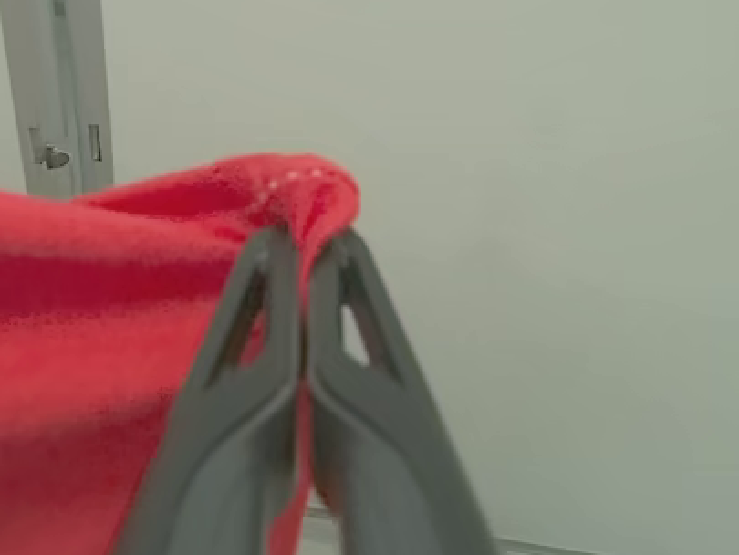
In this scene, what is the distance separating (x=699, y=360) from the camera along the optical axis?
797mm

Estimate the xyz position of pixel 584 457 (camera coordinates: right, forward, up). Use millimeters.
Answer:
(195, 873, -163)

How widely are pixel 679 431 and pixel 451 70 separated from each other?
1.315 feet

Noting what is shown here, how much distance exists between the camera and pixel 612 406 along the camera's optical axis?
83.5cm

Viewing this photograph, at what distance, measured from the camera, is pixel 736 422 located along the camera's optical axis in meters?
0.833

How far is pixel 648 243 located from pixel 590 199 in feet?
0.200

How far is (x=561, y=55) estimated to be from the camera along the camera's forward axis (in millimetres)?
648

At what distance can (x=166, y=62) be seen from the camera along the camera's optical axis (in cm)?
67.2

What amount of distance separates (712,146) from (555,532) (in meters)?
0.432

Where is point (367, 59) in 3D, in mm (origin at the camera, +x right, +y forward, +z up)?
(-1, 659, 161)

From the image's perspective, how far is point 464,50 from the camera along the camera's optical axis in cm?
65.1

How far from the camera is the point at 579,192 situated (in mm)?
712

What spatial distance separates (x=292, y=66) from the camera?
2.189 feet

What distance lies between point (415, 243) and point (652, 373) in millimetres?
236

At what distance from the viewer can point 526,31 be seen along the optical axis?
2.100 feet

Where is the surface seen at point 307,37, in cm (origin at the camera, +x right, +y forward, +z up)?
(-4.5, 65.4, 17.7)
